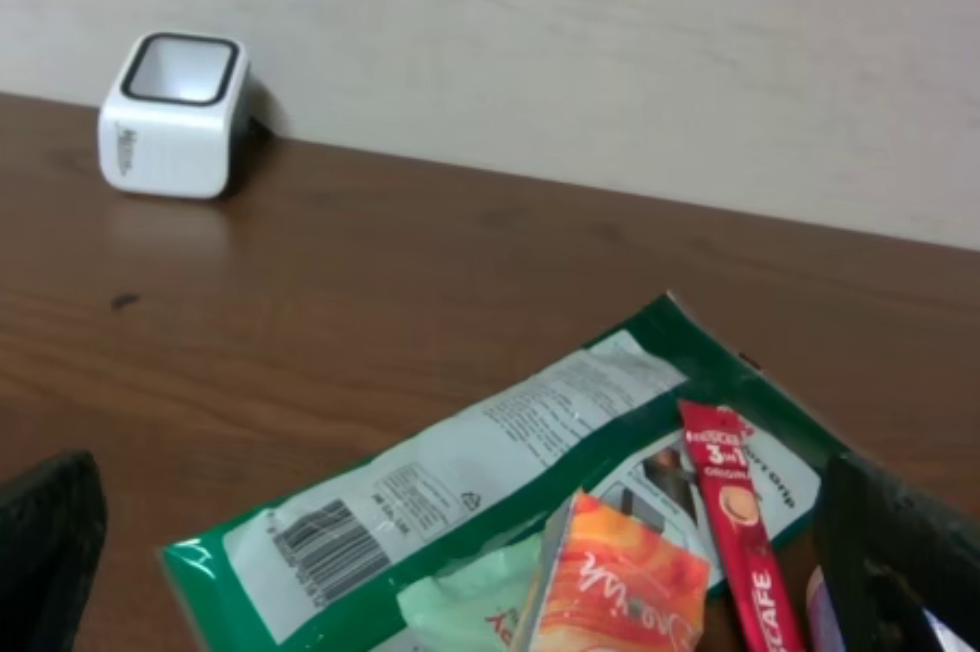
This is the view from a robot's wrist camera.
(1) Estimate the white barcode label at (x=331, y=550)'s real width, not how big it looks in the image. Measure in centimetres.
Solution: About 2.8 cm
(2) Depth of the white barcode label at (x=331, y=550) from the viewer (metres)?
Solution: About 0.258 m
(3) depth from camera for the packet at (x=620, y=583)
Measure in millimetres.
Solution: About 208 mm
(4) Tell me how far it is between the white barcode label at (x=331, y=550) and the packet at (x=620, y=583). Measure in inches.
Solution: About 4.2 in
